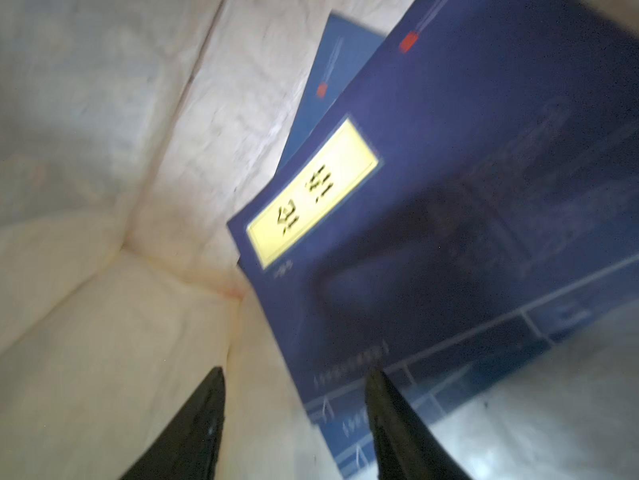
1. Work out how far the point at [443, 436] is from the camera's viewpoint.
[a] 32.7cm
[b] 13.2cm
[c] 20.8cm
b
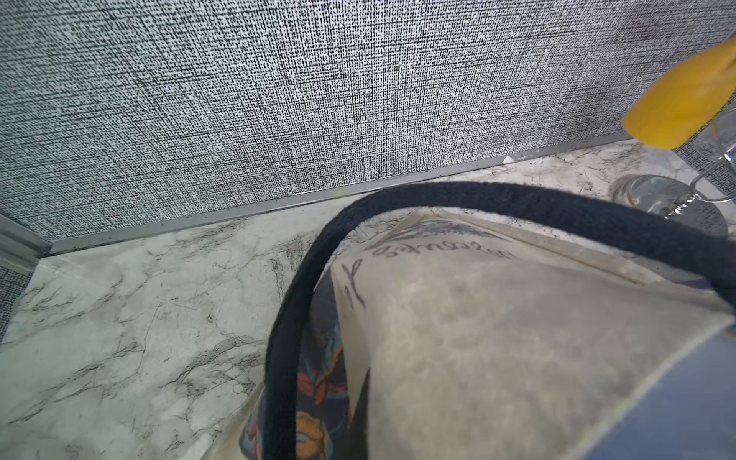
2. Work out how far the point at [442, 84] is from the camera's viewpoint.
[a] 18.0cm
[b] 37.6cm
b
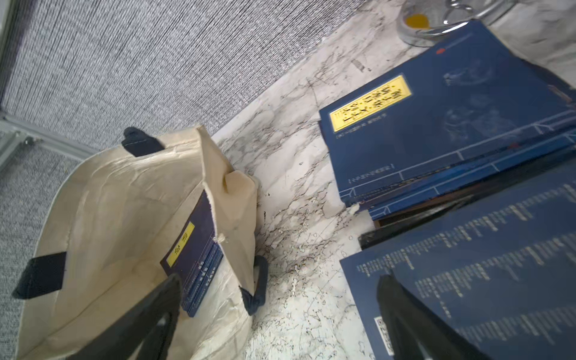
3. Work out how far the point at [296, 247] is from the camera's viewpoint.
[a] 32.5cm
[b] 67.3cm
a
